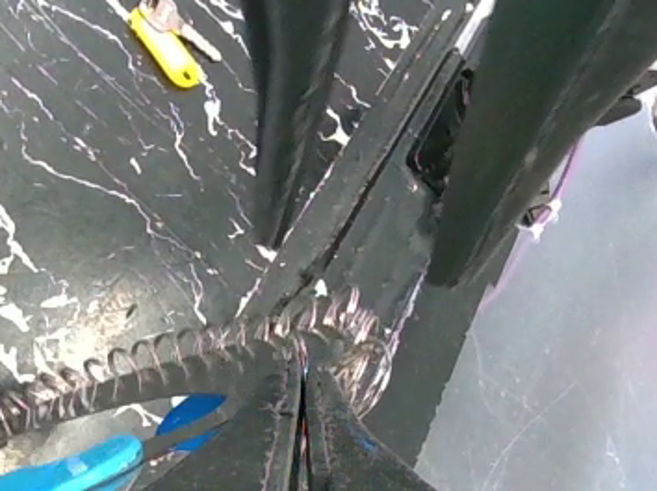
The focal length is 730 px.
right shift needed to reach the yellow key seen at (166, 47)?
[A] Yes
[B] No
B
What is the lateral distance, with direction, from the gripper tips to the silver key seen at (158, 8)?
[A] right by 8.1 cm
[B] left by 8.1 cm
B
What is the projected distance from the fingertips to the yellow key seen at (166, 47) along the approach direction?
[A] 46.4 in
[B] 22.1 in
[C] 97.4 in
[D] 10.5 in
D
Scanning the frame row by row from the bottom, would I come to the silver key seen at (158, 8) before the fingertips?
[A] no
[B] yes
A
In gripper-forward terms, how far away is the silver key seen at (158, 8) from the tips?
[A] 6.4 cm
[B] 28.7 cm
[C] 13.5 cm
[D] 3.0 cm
B
